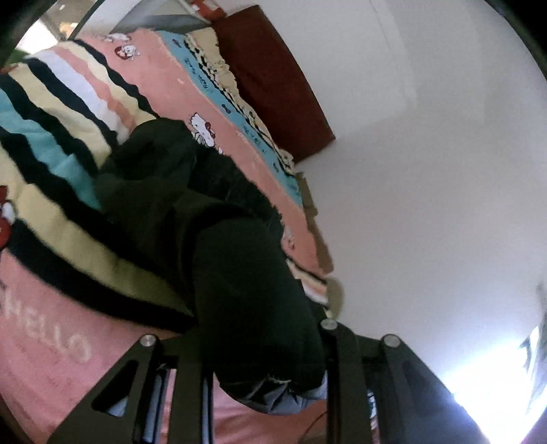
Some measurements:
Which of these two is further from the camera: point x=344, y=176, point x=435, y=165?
point x=344, y=176
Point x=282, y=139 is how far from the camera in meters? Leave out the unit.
1.74
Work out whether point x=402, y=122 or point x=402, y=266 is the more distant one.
point x=402, y=122
